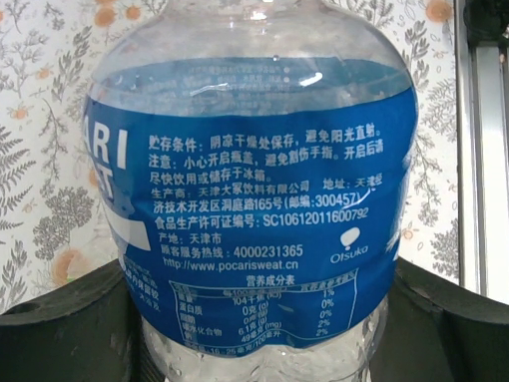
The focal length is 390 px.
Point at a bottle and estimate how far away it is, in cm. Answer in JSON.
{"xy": [250, 121], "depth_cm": 5.2}
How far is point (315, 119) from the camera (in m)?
0.053
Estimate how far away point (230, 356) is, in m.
0.070
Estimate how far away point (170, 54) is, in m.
0.062
